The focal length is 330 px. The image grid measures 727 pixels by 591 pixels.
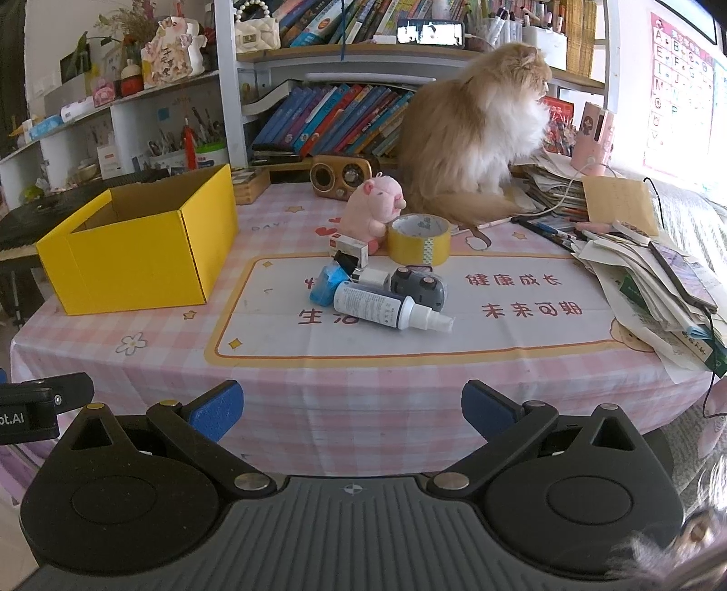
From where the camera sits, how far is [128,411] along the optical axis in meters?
0.330

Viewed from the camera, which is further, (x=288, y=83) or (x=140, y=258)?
(x=288, y=83)

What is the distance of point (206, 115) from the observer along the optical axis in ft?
2.871

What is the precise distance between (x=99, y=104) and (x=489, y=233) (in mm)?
1083

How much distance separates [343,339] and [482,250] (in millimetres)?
264

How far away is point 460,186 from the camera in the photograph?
21.68 inches

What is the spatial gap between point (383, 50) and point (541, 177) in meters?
0.431

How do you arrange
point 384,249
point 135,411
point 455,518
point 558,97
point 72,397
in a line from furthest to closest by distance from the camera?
point 558,97 > point 384,249 > point 135,411 > point 72,397 > point 455,518

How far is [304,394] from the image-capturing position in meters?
0.280

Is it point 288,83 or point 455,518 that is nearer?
point 455,518

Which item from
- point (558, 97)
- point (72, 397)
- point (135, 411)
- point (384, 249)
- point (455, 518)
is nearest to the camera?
point (455, 518)

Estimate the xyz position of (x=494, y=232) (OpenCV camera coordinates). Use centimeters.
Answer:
(23.3, -11.2, 50.7)

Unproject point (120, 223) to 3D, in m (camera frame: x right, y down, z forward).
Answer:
(-0.243, -0.083, 0.292)

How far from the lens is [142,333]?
32.5 centimetres

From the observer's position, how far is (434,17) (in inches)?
21.60

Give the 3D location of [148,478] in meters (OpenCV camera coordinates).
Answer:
(-0.039, 0.034, 0.050)

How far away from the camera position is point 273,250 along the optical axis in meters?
0.468

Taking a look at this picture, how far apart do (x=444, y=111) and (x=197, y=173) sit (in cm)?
43.0

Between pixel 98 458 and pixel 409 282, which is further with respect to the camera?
pixel 409 282

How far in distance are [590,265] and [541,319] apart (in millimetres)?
163

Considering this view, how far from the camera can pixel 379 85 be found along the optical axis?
68.4 centimetres

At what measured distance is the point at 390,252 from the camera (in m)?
0.437

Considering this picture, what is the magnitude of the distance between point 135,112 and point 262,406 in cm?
101.7
